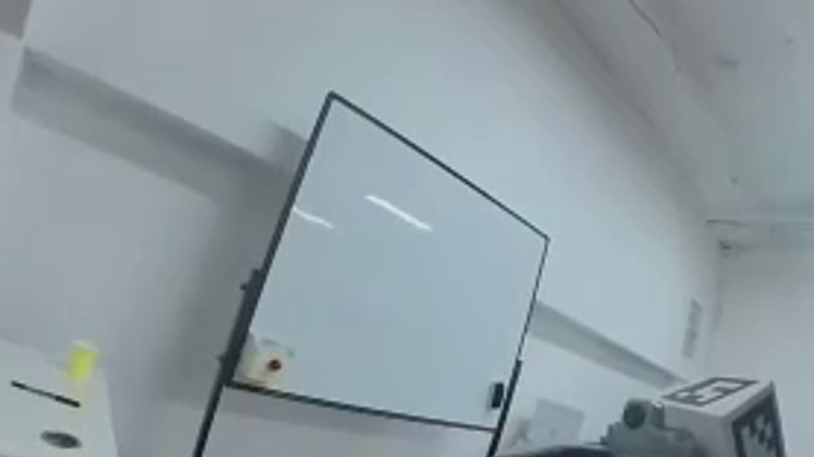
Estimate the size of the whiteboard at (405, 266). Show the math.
Actual size ≈ 86.5 cm
Edges: (361, 408), (438, 165)
Apparent size = √((438 − 361)² + (408 − 165)²) = 255 px
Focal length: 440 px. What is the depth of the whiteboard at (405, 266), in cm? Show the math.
Distance = focal length × actual size / apparent size = 440 × 86.5 / 255 = 149.3 cm
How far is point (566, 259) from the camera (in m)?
2.363
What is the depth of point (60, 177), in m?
1.059
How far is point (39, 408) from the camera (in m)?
0.633
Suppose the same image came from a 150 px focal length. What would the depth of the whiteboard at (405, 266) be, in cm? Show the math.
Distance = focal length × actual size / apparent size = 150 × 86.5 / 255 = 50.9 cm
